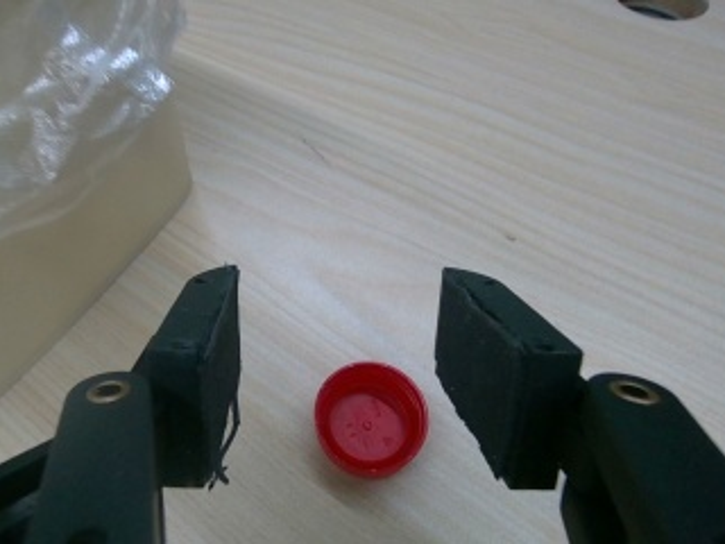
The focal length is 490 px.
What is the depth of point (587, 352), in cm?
16.3
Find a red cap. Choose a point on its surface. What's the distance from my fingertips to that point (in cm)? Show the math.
Where the fingertips would meet: at (334, 300), depth ≈ 11.2 cm
Red cap: at (372, 418), depth ≈ 15.0 cm
Ahead = object depth − fingertip depth = 15.0 − 11.2 = 3.8 cm
Right of the fingertips ≈ 1.5 cm
Down from the fingertips ≈ 3.8 cm
Distance = √(ahead² + right² + down²) = √(3.8² + 1.5² + 3.8²) = 5.6 cm
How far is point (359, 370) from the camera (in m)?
0.150
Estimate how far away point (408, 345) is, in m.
0.167
